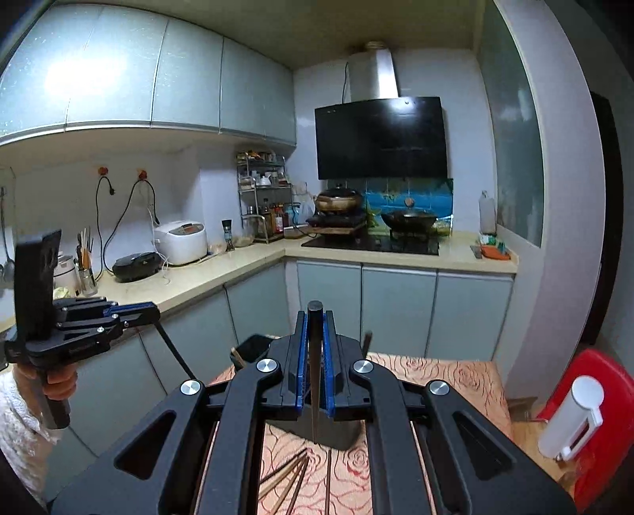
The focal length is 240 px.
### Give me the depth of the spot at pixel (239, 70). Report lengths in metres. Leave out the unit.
1.087

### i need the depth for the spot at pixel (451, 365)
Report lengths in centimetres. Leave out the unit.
48.5

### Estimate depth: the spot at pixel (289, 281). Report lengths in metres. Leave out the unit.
1.376

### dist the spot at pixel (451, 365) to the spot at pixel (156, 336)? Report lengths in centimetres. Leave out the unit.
89.3

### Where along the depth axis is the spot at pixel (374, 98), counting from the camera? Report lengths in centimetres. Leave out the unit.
126.0

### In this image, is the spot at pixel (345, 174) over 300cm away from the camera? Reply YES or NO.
NO

